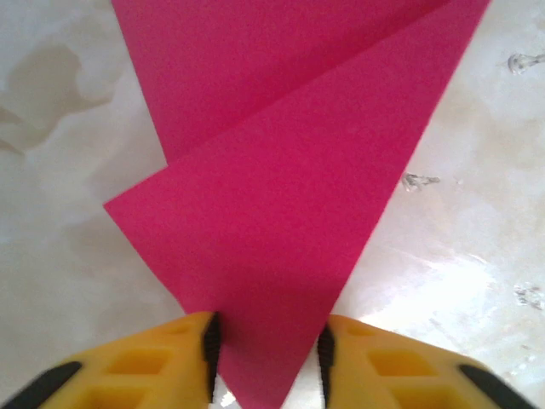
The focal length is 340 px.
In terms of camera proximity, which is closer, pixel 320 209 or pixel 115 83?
pixel 320 209

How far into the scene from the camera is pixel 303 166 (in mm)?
76

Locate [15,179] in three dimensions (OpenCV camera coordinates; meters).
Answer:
(-0.084, -0.009, 0.111)

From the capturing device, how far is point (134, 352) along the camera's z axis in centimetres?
7.1

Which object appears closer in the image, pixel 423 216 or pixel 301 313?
pixel 301 313

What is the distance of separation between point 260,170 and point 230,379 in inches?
2.72

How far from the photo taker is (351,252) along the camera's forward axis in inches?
3.01

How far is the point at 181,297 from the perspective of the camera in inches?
4.15

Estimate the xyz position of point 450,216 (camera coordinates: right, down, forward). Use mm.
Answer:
(62, 3, 112)

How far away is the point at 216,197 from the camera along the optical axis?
0.289ft

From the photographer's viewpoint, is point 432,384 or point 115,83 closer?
point 432,384

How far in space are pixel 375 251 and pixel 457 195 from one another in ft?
0.11

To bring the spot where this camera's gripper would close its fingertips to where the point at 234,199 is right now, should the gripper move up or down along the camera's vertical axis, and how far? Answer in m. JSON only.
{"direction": "up", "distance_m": 0.036}

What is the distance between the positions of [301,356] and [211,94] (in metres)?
0.08

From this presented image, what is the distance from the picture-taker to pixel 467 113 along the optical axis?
11.1cm

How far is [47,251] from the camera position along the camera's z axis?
112 mm

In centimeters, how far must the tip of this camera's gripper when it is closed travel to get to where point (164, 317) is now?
4.0

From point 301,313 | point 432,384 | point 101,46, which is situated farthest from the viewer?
point 101,46

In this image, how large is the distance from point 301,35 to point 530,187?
91 mm

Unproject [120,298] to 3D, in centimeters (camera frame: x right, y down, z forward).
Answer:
(-5.0, 3.1, 11.3)

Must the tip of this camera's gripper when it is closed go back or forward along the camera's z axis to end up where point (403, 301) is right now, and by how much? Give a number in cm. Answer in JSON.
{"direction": "forward", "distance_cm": 1.9}

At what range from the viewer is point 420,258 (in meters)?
0.11

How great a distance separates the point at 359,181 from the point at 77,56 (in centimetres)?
10.1

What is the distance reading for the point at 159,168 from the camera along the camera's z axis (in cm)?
11.1

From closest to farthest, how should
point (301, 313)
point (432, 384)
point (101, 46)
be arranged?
point (432, 384) → point (301, 313) → point (101, 46)

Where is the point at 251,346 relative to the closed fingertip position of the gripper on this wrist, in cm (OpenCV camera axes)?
(-0.5, 0.6, 0.4)

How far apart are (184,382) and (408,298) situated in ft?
0.26
